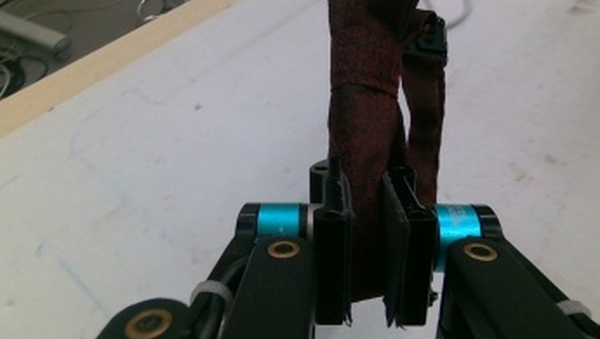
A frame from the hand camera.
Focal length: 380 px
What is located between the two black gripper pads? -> A dark red fabric strip
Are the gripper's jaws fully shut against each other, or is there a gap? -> There is a gap
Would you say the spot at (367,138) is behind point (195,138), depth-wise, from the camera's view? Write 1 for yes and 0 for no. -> 0
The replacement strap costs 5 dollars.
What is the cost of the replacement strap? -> 5 dollars
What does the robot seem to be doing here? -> The gripper seems to be picking up or handling a dark reddish strip of cloth.
